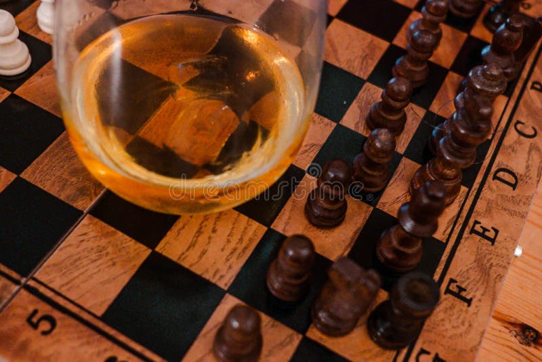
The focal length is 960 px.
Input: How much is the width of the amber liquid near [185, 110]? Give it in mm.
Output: roughly 82 mm
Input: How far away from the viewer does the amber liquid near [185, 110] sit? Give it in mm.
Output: roughly 335 mm
